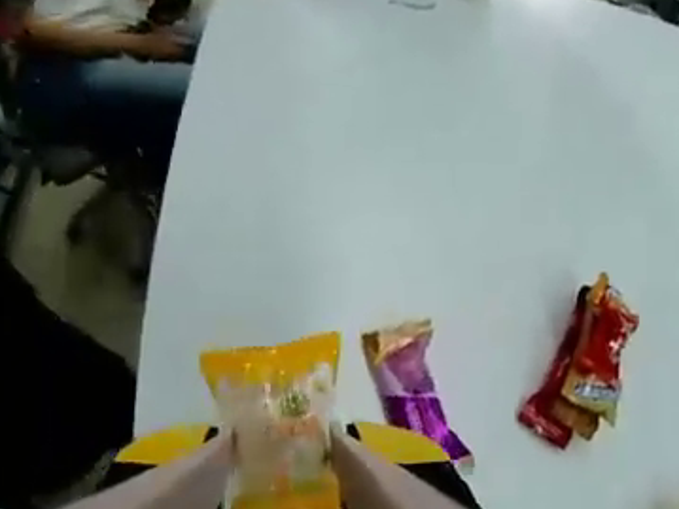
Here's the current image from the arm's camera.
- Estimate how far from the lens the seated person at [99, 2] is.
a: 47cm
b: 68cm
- b
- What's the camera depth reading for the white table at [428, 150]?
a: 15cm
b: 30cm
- b
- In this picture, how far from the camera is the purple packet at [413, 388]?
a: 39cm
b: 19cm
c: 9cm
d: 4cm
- b
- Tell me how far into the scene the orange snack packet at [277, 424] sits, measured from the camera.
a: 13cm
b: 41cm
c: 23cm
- a
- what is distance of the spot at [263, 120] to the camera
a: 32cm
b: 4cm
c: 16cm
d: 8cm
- a
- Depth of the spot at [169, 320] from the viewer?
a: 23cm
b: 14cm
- a
